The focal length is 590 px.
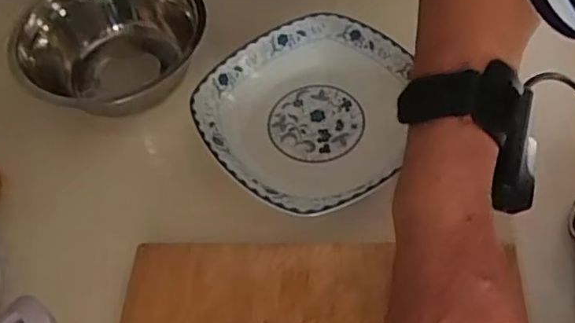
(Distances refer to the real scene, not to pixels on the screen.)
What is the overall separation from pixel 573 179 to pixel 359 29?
0.253m

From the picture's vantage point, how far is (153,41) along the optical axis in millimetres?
604

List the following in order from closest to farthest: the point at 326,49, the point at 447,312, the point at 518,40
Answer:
the point at 447,312 → the point at 518,40 → the point at 326,49

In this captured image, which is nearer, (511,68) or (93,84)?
(511,68)

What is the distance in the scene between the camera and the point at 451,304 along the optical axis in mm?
252

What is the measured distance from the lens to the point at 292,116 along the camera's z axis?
52.2cm

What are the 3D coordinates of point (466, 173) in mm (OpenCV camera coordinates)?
(84, 6, 271)

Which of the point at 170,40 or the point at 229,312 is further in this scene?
the point at 170,40

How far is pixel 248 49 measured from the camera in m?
0.535

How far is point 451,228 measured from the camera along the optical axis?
26.3 centimetres

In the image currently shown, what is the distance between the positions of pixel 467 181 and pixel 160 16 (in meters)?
0.408

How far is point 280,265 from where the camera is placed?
1.390 ft

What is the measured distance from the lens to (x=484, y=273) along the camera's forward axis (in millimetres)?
253

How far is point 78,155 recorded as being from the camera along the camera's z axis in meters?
0.562

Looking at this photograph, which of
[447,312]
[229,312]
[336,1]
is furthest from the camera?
[336,1]

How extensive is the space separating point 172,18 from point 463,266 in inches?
16.48

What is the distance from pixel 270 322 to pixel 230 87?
8.59 inches

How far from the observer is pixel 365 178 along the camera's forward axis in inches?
18.98

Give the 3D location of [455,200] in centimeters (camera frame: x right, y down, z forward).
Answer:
(7.8, 1.8, 26.7)

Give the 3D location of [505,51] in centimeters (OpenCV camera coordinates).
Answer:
(10.8, -5.4, 28.2)

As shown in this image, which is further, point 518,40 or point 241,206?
point 241,206

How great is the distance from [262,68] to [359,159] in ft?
0.422

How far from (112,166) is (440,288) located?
1.274 feet
